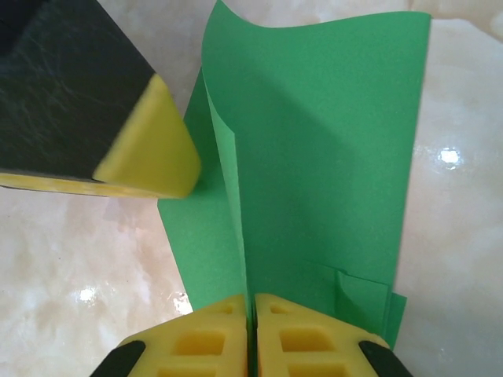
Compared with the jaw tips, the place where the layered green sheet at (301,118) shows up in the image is higher.
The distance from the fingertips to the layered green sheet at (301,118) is 7 centimeters.
